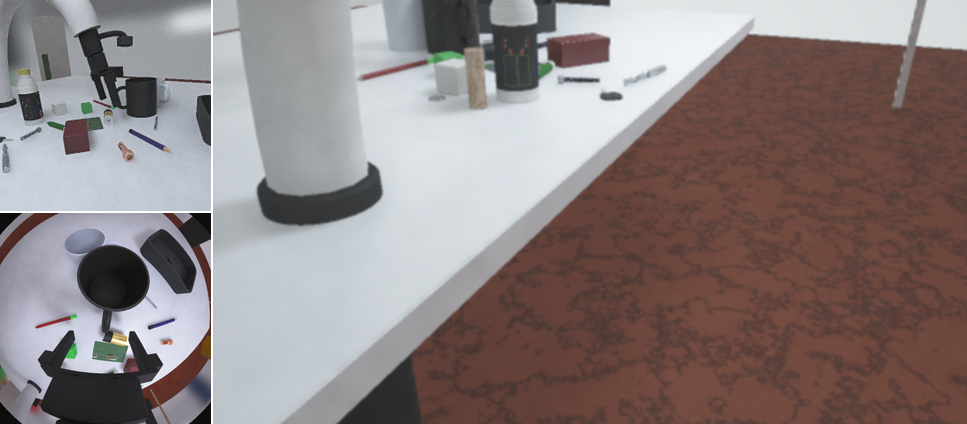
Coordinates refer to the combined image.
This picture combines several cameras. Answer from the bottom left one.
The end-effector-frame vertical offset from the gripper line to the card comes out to 7 centimetres down.
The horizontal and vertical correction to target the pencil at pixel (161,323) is 15 centimetres to the right and 0 centimetres up.
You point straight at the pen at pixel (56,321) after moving 11 centimetres to the left and 1 centimetre up.
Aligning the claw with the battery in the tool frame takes 3 centimetres to the right and 2 centimetres down.
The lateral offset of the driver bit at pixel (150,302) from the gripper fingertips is 12 centimetres to the right.
